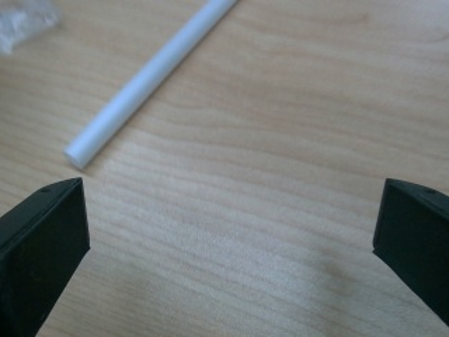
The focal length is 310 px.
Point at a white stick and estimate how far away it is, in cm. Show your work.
Location: (82, 149)
Endpoints: (140, 69), (158, 85)
Size in the image = sqrt((158 - 140)^2 + (85 - 69)^2) = 24 px
Physical size: about 1.1 cm
Depth = focal length * physical size / size in the image = 310 * 1.1 / 24 = 14.2 cm
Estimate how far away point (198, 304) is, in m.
0.111
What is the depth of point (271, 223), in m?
0.123
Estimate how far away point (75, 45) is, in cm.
17.4
